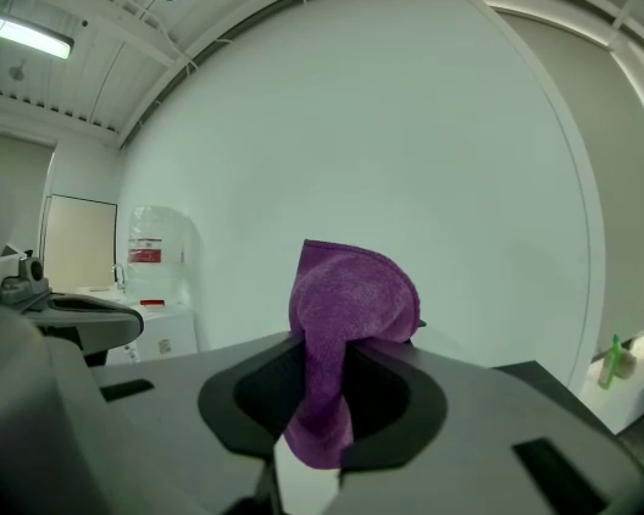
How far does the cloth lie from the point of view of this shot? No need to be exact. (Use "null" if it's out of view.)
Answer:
3in
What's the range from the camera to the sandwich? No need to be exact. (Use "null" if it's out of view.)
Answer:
null
